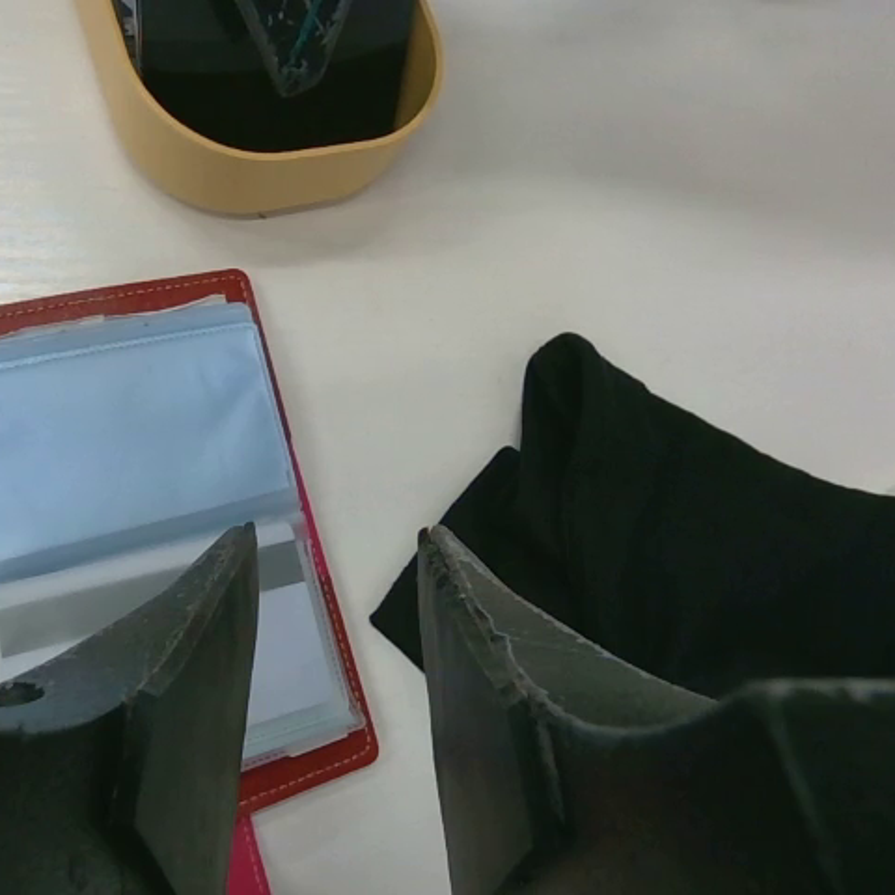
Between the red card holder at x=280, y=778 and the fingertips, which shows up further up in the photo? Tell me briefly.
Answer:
The fingertips are further up in the photo.
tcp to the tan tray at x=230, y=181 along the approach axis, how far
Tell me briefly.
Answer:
5.2 inches from the fingertips.
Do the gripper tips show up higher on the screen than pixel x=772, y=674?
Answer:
Yes.
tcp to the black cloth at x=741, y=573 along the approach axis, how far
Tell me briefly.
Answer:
2.1 inches from the fingertips.
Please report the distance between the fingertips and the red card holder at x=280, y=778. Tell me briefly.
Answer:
About 4.4 inches straight-line.
